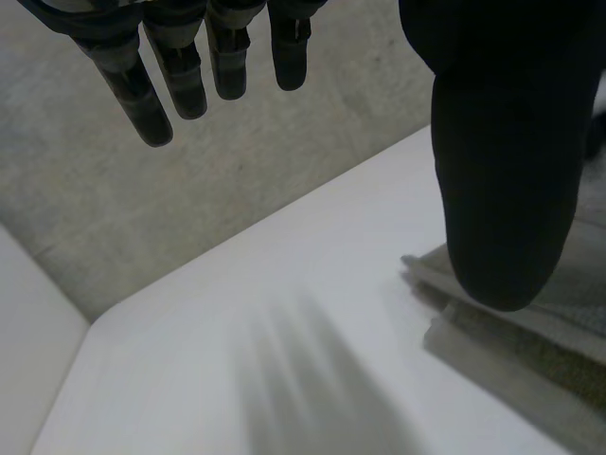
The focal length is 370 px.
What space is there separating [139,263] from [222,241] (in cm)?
14.4

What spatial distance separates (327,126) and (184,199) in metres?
0.282

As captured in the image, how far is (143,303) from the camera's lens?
0.598 m

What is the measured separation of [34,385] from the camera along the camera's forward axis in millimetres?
439

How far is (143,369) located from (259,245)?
24.8cm

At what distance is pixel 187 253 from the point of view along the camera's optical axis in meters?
0.657

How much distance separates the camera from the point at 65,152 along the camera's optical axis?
22.11 inches

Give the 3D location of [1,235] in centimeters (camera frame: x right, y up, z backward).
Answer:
(-44.1, -0.7, -53.7)

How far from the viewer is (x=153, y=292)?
61.8cm

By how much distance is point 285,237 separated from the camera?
0.592 m

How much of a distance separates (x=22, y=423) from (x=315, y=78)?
2.031ft

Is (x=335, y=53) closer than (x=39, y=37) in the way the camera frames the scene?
No

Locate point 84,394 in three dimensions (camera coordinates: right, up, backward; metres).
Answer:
(-0.261, -0.196, -0.439)

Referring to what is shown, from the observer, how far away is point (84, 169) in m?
0.576

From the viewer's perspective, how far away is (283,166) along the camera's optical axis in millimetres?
665
